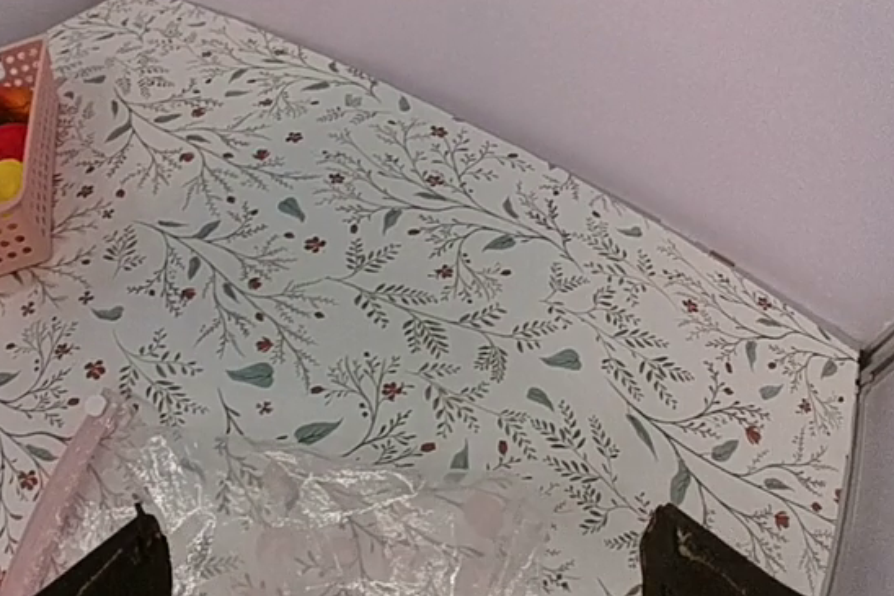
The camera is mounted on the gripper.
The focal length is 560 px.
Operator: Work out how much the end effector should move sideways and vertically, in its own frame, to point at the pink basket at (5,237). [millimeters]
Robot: left by 308mm, down by 49mm
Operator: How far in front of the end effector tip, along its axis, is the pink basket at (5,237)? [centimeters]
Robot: 27.6cm
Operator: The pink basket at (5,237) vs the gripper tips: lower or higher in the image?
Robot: higher
